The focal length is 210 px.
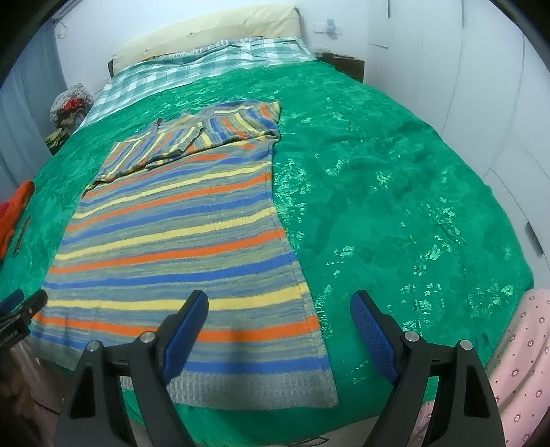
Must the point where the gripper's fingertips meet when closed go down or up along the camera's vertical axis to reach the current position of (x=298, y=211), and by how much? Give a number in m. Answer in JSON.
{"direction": "up", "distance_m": 0.060}

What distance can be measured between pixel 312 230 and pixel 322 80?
562 mm

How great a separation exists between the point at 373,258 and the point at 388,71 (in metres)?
1.685

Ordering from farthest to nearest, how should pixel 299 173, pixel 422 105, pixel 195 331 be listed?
pixel 422 105
pixel 299 173
pixel 195 331

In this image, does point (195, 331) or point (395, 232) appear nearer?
point (195, 331)

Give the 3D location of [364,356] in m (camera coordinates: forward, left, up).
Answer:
(0.125, -0.061, -0.085)

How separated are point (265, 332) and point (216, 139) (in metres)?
0.304

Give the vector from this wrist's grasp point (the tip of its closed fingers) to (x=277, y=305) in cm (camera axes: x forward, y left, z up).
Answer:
(2.4, 0.2, -1.5)

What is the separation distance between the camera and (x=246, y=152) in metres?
0.276

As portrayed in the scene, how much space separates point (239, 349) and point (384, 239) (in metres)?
0.153

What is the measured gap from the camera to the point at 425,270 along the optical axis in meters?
0.151

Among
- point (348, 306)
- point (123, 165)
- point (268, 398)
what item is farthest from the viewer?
point (123, 165)

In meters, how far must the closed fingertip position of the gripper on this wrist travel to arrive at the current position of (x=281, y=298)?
0.029

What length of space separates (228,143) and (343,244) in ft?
0.785

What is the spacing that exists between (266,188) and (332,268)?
112 millimetres

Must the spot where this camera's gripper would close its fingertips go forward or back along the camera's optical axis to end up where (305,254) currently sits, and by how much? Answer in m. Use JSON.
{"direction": "forward", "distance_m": 0.050}

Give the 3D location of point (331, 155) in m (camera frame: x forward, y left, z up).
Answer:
(0.259, -0.070, 0.106)

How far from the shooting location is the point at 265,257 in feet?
0.585

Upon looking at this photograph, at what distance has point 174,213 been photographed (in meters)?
0.222

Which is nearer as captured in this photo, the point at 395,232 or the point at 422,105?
the point at 395,232

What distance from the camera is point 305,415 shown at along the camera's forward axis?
0.106 m

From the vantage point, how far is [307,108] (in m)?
0.361

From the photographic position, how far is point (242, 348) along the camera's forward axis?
0.448 feet

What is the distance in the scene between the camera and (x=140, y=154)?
334mm

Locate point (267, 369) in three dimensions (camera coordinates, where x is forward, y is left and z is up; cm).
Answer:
(12.7, 0.8, -9.3)

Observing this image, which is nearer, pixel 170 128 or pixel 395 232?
pixel 395 232

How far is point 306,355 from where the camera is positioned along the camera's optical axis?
13.0cm
